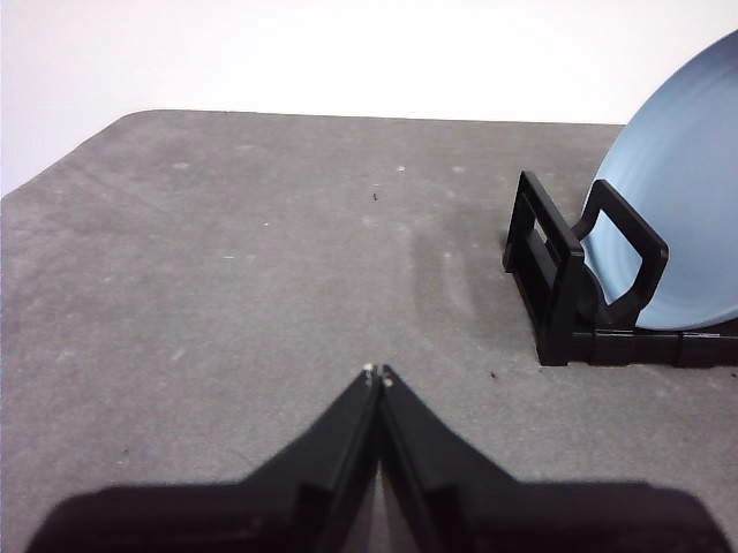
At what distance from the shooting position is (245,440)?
259 mm

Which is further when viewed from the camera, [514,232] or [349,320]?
[514,232]

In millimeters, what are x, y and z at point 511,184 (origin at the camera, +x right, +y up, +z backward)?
(141, 97, -551)

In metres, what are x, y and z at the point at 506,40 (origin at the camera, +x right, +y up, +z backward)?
(0.172, 0.316, -0.701)

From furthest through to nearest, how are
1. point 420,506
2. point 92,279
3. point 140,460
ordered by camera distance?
point 92,279, point 140,460, point 420,506

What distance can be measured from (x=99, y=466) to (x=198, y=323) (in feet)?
0.355

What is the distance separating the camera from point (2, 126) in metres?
0.750

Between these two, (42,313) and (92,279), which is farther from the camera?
(92,279)

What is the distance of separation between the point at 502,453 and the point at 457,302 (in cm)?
12.8

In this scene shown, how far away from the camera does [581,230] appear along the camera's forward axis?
1.262 ft

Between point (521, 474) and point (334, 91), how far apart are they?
61.3 centimetres

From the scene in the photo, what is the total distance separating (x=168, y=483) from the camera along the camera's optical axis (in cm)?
23.7

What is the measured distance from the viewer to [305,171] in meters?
0.562

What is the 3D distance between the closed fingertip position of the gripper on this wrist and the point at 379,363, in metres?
0.178

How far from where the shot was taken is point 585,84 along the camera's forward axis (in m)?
0.732

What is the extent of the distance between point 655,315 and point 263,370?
23.4 centimetres

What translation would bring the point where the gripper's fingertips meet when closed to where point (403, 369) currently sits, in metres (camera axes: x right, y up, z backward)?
(0.015, -0.027, -0.173)

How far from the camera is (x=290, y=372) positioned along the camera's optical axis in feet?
0.981

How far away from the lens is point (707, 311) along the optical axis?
0.951 feet

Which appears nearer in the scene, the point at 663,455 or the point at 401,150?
the point at 663,455

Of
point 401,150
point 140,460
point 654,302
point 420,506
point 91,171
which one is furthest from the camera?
point 401,150

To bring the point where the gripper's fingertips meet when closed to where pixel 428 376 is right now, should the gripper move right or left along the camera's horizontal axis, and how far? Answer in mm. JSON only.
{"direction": "right", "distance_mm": 29}

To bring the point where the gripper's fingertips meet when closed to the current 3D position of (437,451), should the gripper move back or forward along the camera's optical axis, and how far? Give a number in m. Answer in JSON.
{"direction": "back", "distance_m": 0.045}

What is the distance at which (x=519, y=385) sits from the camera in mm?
300

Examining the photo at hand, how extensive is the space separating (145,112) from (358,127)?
296 millimetres

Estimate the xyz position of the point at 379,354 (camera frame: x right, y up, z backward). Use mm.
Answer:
(1, -47, -316)

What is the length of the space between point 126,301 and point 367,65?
0.502 meters
